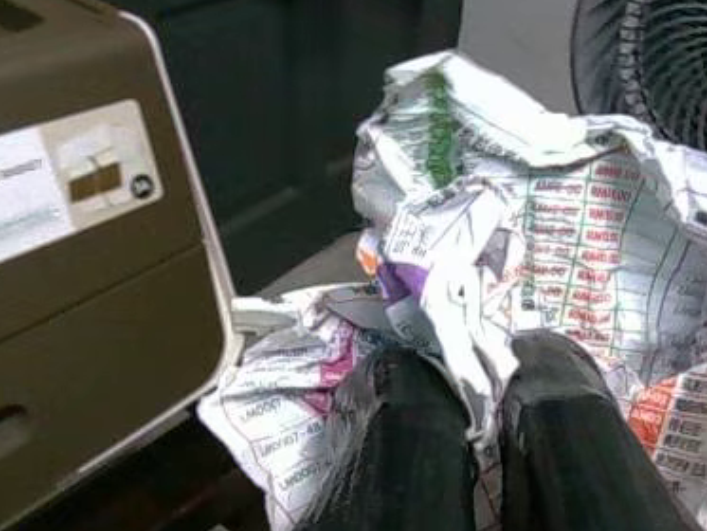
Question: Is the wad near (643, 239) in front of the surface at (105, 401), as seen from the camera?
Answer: Yes

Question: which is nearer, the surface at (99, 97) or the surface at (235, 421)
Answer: surface at (235, 421)

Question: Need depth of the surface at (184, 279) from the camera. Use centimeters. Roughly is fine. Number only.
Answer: 41

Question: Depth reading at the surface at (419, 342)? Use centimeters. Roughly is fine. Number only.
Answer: 9

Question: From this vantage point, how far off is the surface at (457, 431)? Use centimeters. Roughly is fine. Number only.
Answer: 7

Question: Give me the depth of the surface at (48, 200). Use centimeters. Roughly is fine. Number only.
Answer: 35

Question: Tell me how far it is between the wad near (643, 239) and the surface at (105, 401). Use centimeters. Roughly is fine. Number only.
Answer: 34

